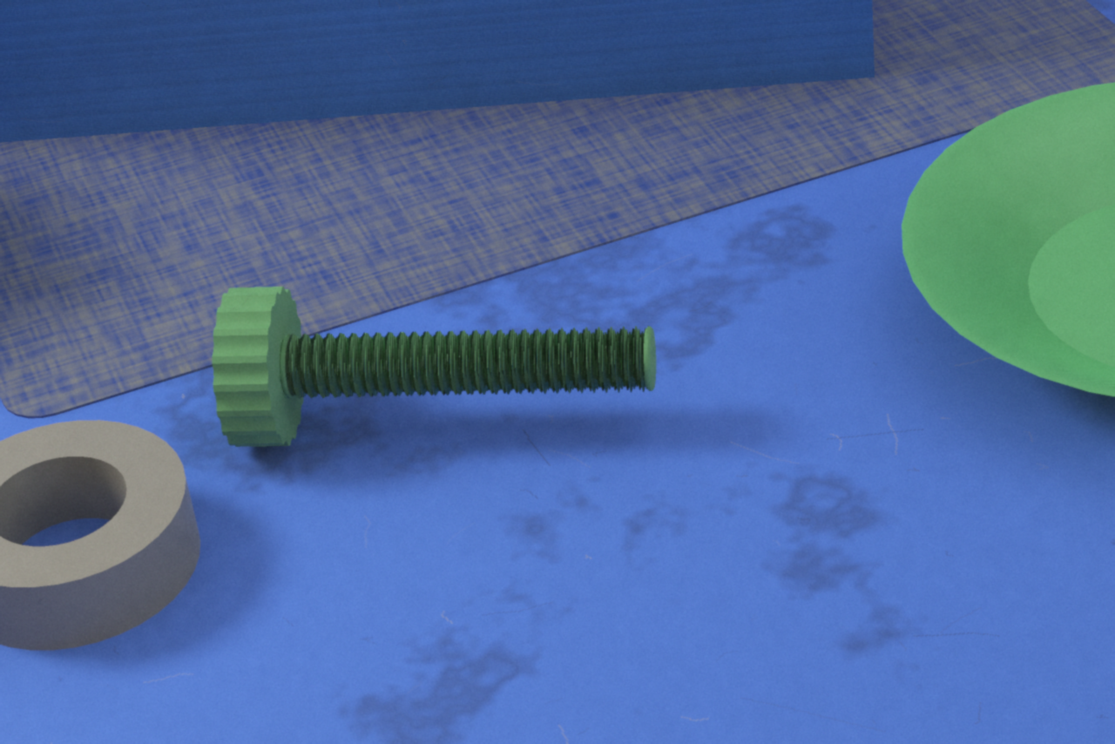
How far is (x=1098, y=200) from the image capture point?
2.262ft

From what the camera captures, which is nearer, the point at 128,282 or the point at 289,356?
the point at 289,356

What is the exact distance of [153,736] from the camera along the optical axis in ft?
1.882

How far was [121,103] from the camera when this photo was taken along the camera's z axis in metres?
0.767

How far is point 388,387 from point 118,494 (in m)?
0.068

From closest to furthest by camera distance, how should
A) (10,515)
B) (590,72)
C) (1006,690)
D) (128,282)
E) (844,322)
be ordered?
(1006,690) < (10,515) < (844,322) < (128,282) < (590,72)

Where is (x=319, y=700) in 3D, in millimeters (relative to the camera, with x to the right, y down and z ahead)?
(-51, 71, 577)

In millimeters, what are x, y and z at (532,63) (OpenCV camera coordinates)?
(-7, -87, 756)

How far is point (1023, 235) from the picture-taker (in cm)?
67.8

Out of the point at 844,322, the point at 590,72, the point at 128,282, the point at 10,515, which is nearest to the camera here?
the point at 10,515

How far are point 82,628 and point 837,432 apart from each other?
18.1 cm

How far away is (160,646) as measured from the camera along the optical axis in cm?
59.6

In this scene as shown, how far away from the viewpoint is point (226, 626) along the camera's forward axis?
599 mm

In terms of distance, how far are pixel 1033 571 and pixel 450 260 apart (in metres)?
0.192

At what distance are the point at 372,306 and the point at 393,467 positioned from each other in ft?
0.219

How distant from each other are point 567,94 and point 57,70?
0.477ft

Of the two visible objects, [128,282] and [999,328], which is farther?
[128,282]

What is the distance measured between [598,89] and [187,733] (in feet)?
0.859

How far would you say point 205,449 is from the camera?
0.652 m

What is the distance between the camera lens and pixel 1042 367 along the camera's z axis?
61.2cm

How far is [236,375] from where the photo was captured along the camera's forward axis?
0.627 m

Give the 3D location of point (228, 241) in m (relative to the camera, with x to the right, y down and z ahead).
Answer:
(-0.089, -0.035, 0.723)
